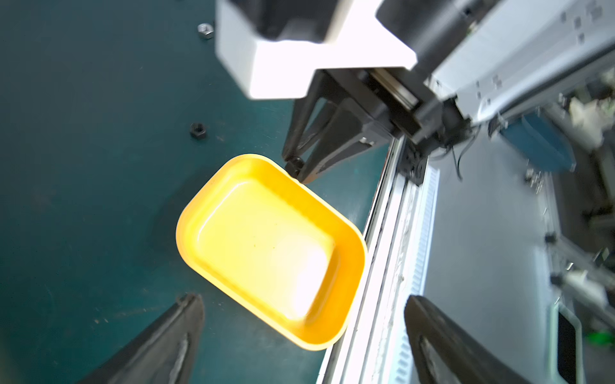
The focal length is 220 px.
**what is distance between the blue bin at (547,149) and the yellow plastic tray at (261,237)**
around 34.9 inches

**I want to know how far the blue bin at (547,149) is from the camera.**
around 25.8 inches

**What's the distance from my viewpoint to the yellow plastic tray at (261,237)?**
around 13.1 inches

